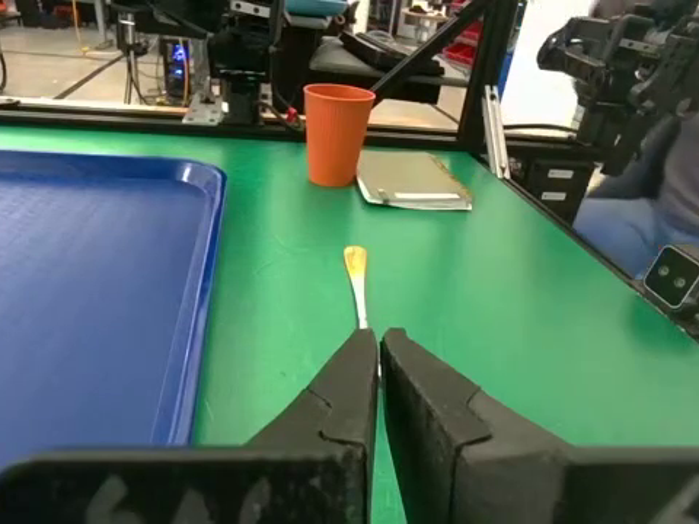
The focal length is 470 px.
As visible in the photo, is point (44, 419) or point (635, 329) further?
point (635, 329)

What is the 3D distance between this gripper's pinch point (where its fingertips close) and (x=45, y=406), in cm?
20.8

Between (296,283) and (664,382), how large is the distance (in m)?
0.260

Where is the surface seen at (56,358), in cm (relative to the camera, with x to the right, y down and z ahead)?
(-16.6, 5.5, 25.9)

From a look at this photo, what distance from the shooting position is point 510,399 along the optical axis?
28.2 centimetres

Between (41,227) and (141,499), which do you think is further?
(41,227)

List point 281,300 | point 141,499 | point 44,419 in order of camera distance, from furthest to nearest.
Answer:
point 281,300
point 44,419
point 141,499

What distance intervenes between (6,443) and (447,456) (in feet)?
0.774

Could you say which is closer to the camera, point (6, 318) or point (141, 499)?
point (141, 499)

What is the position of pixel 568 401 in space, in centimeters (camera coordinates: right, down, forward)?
(13.1, 8.3, 28.3)

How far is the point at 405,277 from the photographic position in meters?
0.380

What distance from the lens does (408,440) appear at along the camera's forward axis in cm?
8.0

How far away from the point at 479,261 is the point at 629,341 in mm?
129

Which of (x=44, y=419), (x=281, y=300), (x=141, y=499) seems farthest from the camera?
(x=281, y=300)

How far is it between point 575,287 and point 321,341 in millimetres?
232

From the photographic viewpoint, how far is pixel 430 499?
0.070m

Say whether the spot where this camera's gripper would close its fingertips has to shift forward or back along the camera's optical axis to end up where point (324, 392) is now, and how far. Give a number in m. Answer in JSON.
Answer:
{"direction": "back", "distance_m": 0.037}

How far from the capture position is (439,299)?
0.358m

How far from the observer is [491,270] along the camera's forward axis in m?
0.409

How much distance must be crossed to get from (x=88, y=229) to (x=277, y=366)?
8.32 inches

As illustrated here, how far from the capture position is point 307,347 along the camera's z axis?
294 millimetres

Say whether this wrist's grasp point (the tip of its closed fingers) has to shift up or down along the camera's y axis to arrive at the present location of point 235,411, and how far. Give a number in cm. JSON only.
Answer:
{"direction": "down", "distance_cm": 6.0}

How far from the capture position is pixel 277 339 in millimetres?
296

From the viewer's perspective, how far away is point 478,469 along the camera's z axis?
0.052 metres

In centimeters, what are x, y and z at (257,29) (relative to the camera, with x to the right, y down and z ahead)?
(-12.1, -30.4, 61.3)

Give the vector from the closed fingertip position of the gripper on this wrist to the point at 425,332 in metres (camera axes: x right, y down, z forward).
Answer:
(0.046, 0.029, 0.218)

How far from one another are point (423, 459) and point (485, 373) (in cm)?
24.2
